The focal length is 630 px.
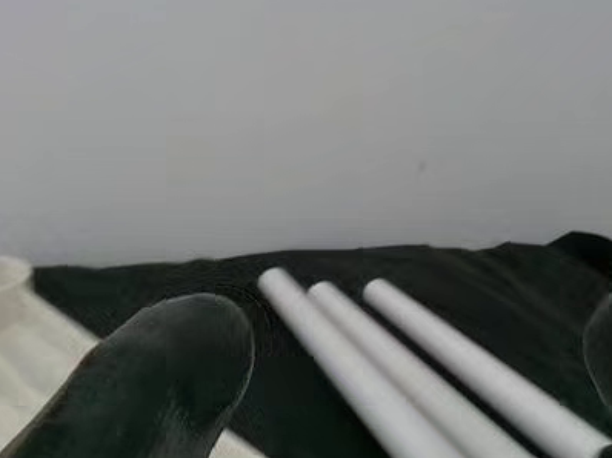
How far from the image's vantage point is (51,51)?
1.601 feet

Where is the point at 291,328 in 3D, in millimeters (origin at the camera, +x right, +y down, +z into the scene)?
(-13, 93, 579)

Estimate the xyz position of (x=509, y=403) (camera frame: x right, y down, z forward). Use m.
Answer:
(0.158, 0.136, 0.463)

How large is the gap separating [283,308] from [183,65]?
0.227m

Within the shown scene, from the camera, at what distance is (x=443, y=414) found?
0.439m

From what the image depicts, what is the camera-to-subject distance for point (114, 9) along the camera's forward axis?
0.491 meters

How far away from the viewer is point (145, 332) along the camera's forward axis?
0.266 ft

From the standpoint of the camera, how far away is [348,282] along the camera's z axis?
2.074ft

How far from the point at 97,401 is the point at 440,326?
1.617ft

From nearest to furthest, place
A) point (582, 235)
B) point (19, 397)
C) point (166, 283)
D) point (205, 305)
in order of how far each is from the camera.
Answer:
point (205, 305) < point (19, 397) < point (166, 283) < point (582, 235)

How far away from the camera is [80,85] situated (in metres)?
0.501

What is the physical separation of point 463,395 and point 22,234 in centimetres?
38.0

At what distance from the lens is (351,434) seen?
469 millimetres

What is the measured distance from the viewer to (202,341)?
85 millimetres

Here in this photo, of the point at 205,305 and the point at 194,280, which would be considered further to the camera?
the point at 194,280

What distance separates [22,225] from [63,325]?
8.5 centimetres

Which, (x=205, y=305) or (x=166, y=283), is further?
(x=166, y=283)

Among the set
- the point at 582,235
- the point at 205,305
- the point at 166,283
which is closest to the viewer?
the point at 205,305

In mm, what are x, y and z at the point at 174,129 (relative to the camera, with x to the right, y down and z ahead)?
(-108, -81, 536)

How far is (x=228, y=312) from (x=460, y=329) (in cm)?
54.8

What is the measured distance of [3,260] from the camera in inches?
20.37

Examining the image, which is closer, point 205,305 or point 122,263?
point 205,305

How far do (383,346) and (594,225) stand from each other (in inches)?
16.07
